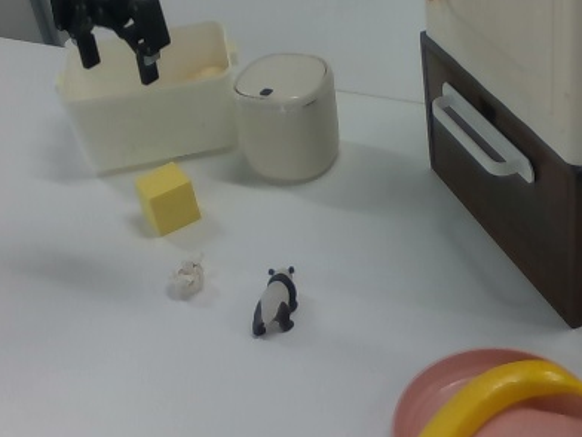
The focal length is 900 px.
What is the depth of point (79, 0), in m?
0.978
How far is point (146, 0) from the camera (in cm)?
93.2
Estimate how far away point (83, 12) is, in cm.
97.0
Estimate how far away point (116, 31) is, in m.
0.959
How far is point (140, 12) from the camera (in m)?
0.929
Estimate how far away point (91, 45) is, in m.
1.030
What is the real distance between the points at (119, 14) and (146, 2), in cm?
3.9
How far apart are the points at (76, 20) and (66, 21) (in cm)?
3.3
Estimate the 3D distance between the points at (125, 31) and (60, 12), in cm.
10.3
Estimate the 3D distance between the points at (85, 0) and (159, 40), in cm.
9.3
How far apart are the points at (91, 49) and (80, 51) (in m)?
0.014
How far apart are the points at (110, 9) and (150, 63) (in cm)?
7.0
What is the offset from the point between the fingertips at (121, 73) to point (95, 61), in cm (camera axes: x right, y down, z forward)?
-3.4, -1.5, 2.2
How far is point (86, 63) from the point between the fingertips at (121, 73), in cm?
4.5
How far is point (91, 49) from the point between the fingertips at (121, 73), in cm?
4.8
